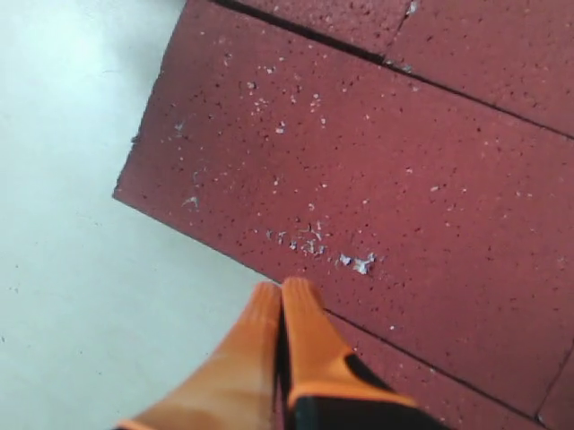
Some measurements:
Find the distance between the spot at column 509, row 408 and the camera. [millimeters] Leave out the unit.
203

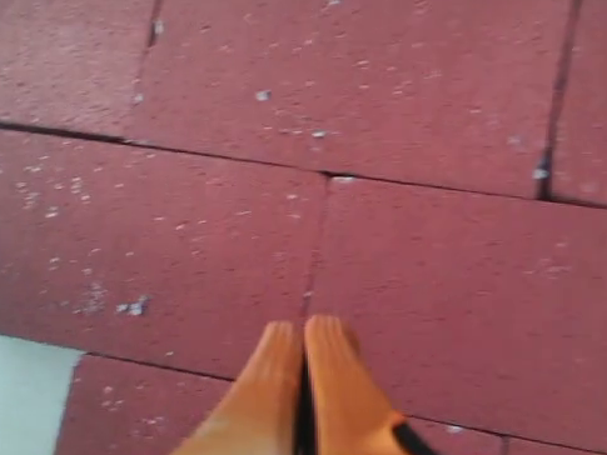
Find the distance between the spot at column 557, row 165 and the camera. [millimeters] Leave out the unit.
325

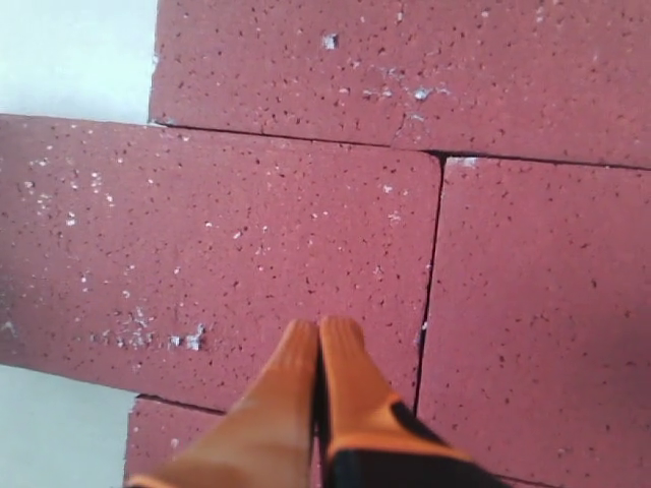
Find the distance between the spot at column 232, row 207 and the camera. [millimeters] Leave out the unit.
214

